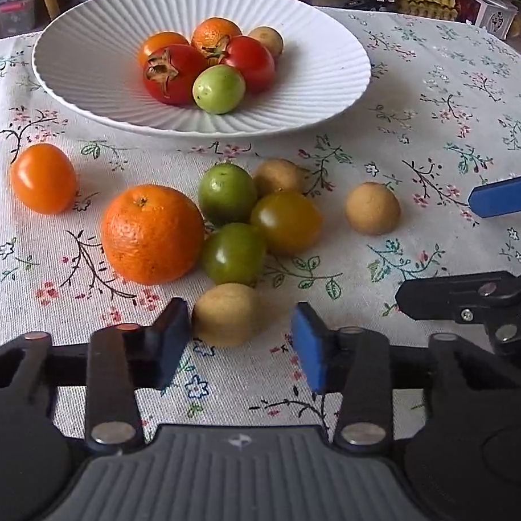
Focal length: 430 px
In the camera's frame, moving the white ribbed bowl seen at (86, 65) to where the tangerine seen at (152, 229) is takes 6.1 cm right, 9.5 cm down and 8.2 cm back.
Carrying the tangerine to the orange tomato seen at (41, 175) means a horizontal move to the left in the frame.
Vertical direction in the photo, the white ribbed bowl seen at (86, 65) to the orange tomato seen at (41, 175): down.
